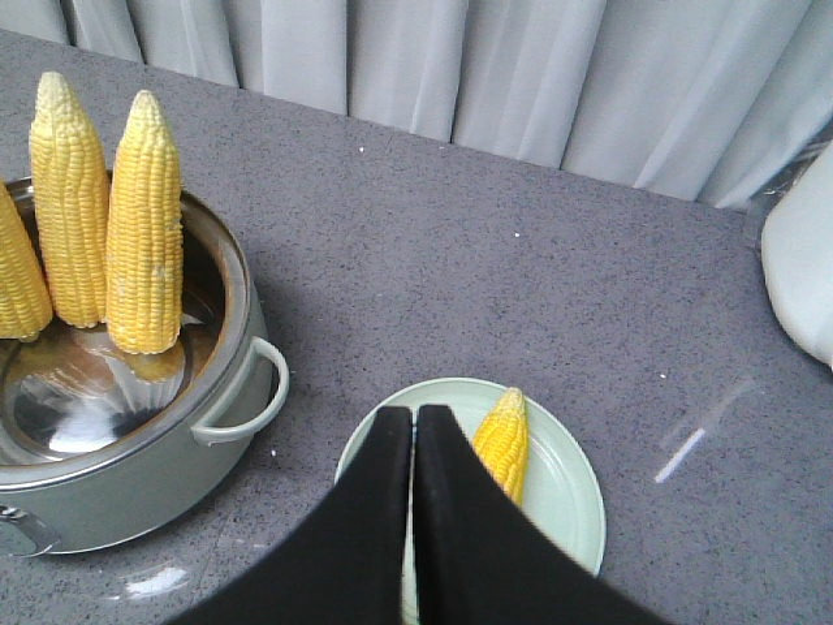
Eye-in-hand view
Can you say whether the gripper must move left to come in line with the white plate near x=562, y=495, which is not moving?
No.
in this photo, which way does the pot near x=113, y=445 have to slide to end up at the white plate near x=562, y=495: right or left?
Right.
